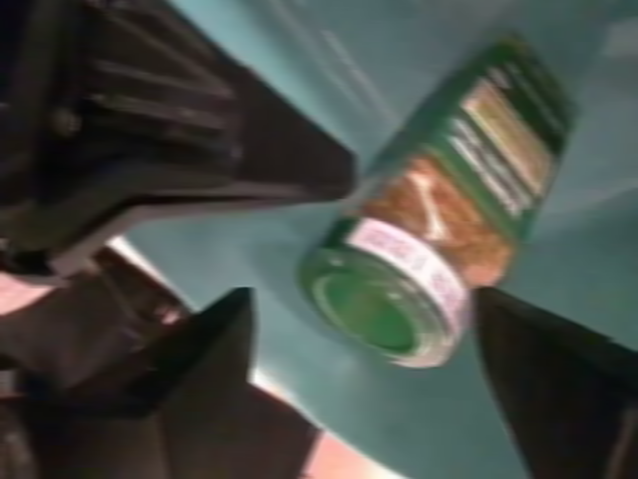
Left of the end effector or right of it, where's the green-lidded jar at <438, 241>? right
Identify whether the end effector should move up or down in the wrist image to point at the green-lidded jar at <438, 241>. up
